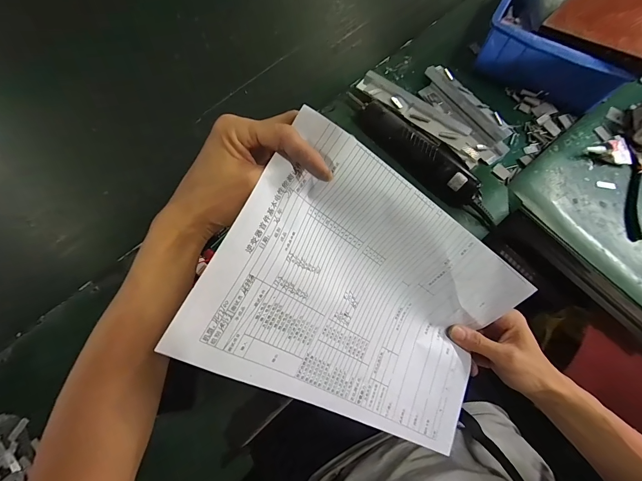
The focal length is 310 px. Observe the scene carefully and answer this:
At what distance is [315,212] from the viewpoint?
10.31 inches

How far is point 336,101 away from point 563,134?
339 mm

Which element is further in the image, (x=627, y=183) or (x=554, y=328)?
(x=554, y=328)

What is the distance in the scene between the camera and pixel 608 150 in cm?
43.2

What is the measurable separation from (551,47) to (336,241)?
1.357 ft

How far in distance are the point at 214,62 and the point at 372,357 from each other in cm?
52.9

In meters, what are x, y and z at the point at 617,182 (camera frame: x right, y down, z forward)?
(0.413, -0.081, 0.435)

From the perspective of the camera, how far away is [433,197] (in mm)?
442

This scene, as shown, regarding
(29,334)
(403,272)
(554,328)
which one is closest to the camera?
(403,272)

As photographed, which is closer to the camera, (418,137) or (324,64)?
(418,137)

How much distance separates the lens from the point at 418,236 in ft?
0.948

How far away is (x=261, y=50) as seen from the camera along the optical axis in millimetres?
536

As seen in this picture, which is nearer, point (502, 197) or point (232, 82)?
point (502, 197)

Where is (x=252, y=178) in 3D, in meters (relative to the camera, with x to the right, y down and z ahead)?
(-0.049, -0.045, 0.225)

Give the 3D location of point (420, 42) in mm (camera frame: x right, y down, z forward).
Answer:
(166, -331, 521)

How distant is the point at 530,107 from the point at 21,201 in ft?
4.163

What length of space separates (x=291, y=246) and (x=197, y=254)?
77 mm

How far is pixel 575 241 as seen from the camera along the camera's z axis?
0.422 metres

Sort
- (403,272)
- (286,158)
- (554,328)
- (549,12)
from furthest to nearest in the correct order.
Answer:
(554,328) → (549,12) → (403,272) → (286,158)

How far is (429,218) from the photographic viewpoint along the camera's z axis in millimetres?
281

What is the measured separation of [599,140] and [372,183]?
0.418 m

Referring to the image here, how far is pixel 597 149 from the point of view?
430 millimetres

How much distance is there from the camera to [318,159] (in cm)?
22.8
